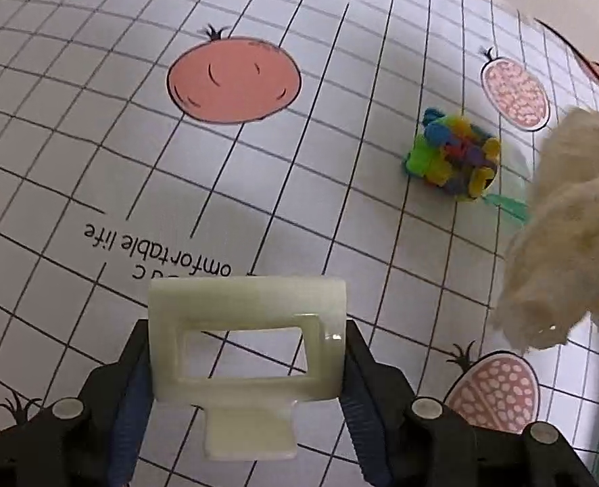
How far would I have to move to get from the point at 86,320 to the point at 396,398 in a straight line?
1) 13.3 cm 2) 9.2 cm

1

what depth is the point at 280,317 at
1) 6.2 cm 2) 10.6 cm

2

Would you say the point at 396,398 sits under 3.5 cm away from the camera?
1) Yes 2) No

2

